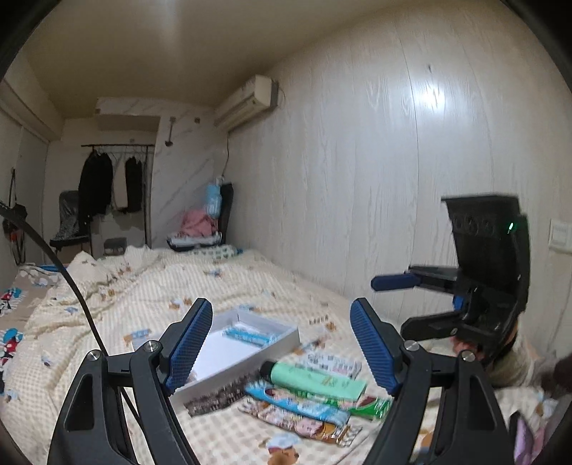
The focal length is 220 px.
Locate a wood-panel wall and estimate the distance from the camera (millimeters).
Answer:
(375, 179), 798 millimeters

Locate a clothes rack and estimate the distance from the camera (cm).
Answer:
[114, 179], 164.9 cm

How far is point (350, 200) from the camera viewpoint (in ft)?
2.98

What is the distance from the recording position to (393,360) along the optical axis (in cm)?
6.6

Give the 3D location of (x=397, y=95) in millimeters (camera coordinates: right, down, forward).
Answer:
(479, -609, 650)

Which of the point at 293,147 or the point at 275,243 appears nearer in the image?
the point at 293,147

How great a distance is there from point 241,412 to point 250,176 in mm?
1548

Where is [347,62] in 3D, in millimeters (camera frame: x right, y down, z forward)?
(348, -940, 802)

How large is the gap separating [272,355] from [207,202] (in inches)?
64.04

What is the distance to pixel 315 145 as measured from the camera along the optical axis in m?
1.05

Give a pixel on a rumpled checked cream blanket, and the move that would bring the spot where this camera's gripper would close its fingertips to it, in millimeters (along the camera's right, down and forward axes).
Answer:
(179,283), offset (-326, 91, 521)

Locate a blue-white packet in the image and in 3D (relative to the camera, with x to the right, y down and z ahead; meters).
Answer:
(248, 336), at (-0.062, 0.182, 0.403)

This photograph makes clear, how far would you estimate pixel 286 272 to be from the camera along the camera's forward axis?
114.5 centimetres

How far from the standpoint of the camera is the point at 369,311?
9.9 cm

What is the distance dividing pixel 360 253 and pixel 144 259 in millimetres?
1037

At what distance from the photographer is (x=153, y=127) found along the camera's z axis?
192.8 centimetres

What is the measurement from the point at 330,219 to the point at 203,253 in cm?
88.7

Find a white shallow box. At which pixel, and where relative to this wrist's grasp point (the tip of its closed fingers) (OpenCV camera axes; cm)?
(286,334), offset (1.1, 11.8, 22.0)

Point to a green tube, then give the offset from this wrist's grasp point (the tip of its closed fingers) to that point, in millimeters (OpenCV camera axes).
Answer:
[315,381], offset (45, 142, 111)

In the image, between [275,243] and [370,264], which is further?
[275,243]

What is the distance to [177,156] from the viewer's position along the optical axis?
6.337ft

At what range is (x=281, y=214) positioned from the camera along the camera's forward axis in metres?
1.31

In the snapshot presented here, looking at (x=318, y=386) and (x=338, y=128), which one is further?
(x=338, y=128)
